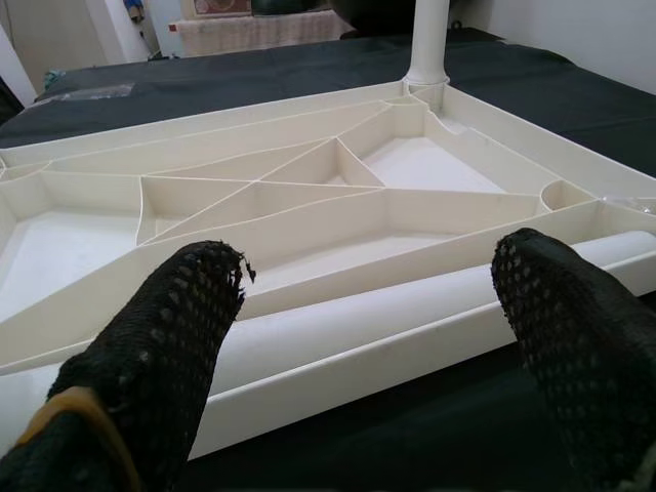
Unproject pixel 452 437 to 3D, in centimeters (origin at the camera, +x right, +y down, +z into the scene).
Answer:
(5.4, 8.5, 18.1)

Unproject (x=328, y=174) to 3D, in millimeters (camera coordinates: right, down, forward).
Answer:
(0, -57, 352)

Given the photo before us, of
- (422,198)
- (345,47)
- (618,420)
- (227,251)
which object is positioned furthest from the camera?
(345,47)

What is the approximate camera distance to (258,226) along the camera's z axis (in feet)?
0.872

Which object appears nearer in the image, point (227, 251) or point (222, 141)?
point (227, 251)

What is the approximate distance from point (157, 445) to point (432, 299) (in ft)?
0.491

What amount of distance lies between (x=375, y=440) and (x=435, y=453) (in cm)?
2.6

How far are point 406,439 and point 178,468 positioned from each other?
0.441 feet

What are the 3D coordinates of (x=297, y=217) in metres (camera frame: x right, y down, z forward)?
(-0.020, -0.016, 0.270)

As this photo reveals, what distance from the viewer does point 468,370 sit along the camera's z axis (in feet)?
0.663

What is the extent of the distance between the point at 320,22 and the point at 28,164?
94.4 cm

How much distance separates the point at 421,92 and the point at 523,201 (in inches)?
8.88

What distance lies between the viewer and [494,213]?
0.263 metres

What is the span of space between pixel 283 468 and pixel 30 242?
0.250m

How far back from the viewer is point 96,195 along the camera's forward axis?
0.332 m

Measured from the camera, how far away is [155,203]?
0.309 meters

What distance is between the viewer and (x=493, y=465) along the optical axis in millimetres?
175

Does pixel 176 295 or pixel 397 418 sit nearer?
pixel 176 295

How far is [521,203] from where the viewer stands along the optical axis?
0.850 feet

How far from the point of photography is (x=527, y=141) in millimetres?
351

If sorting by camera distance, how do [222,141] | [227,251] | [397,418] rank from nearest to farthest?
[227,251] → [397,418] → [222,141]

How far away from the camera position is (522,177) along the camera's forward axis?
313 millimetres

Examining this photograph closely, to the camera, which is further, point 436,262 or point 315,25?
point 315,25
